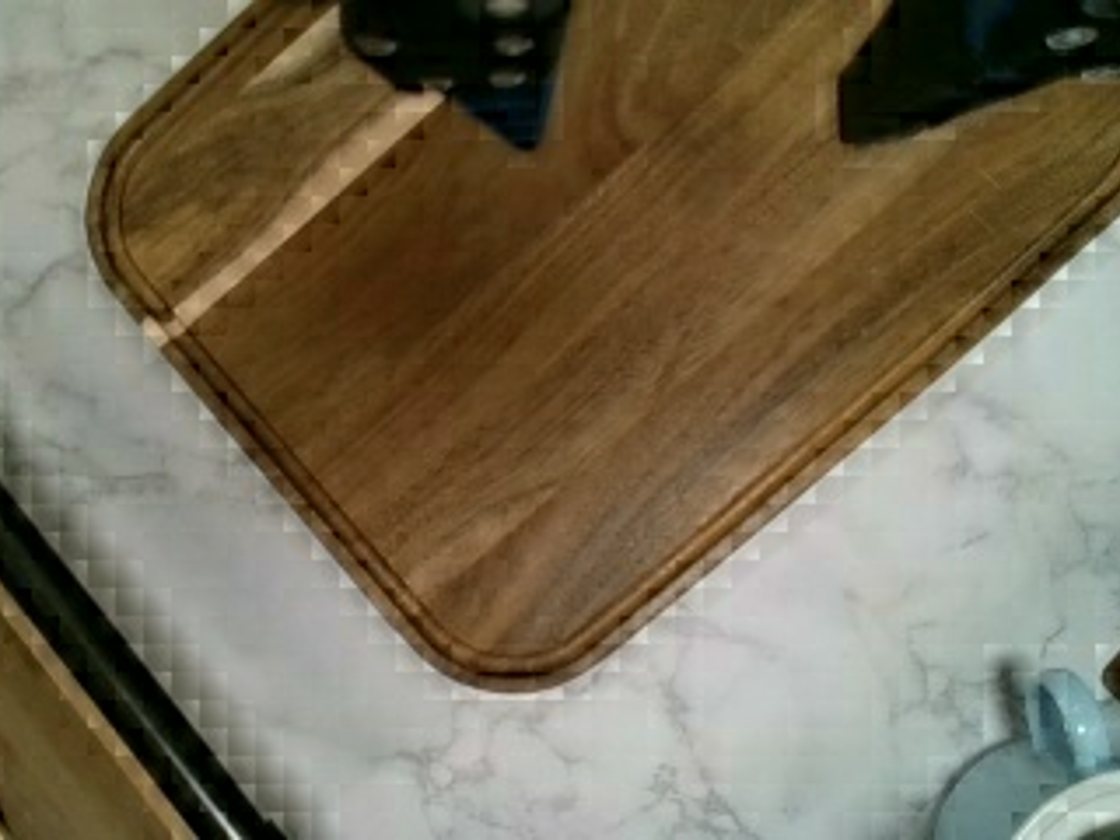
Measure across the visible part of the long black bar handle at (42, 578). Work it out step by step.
Physical span ≈ 1.9 cm
Endpoints: (17, 598), (61, 564)
Span in pixels = √((61 − 17)² + (598 − 564)²) = 56 px
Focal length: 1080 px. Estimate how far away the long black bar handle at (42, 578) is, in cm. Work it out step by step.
Distance from the camera = focal length × physical span / span in pixels = 1080 × 1.9 / 56 = 36.6 cm
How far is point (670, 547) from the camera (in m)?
0.440
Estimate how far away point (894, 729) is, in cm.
44.1
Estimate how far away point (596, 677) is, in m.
0.455
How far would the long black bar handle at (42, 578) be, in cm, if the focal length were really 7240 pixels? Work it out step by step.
Distance from the camera = focal length × physical span / span in pixels = 7240 × 1.9 / 56 = 245.6 cm
